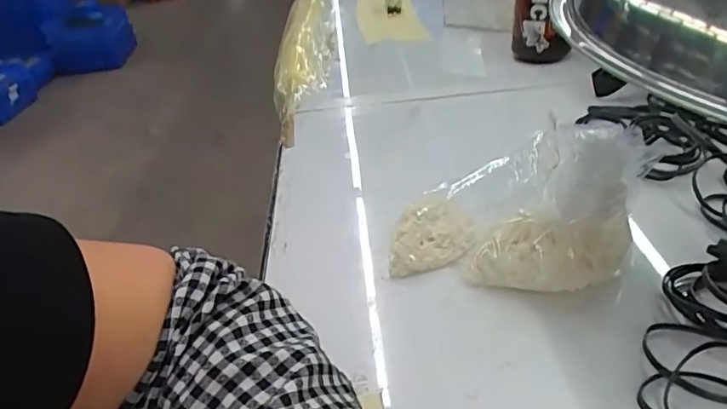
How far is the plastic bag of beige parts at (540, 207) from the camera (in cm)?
35.2
